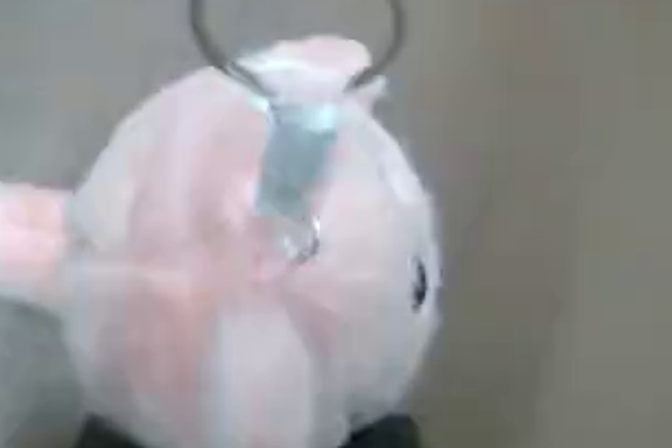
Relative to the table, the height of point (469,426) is 0.0 cm.
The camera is 20.7 cm above the table.
